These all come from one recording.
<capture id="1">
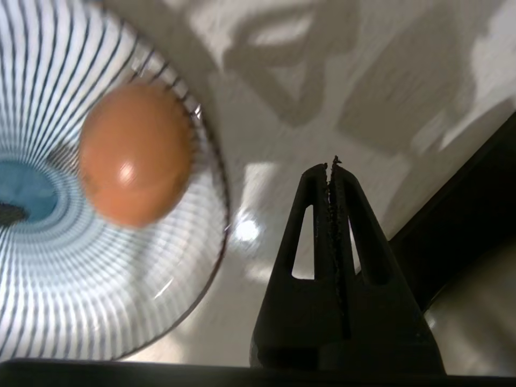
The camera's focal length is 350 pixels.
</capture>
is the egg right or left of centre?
left

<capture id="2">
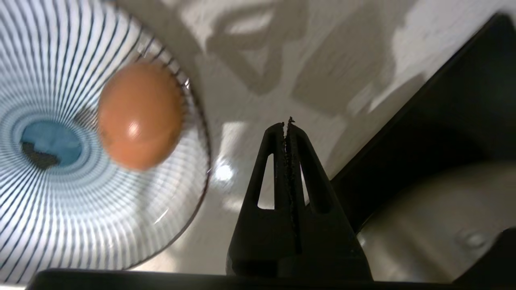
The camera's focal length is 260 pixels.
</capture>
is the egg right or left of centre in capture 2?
left

